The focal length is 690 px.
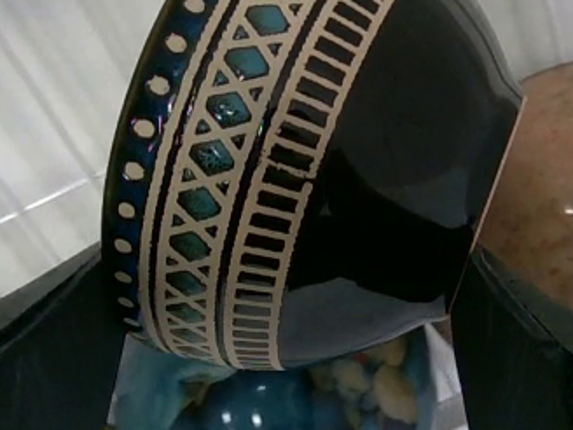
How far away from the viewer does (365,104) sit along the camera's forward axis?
0.370 feet

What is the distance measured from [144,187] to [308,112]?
3.0 cm

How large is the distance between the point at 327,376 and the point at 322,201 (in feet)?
0.364

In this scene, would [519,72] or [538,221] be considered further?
[519,72]

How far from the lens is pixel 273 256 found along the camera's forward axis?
116mm

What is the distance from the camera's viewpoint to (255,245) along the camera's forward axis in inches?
4.53

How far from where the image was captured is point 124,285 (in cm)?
12.7

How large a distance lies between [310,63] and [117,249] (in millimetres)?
47

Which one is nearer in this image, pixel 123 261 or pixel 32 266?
pixel 123 261

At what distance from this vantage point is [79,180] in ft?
0.893

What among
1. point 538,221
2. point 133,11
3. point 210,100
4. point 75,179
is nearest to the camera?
point 210,100

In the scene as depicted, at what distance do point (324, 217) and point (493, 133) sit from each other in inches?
1.53

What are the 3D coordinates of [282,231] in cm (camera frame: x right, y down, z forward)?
(-0.1, 0.3, 11.4)

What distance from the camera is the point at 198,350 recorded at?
0.442ft

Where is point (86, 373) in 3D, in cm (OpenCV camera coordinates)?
(-3.5, 2.7, 12.2)

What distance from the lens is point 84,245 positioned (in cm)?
28.7

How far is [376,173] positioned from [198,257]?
0.033 meters

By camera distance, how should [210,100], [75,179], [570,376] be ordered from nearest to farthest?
1. [570,376]
2. [210,100]
3. [75,179]

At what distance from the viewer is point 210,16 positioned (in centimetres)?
11.0

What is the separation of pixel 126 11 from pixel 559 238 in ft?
0.536

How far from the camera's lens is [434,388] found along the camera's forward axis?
0.244 m

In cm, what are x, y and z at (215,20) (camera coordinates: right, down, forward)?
(-1.1, -3.2, 11.0)
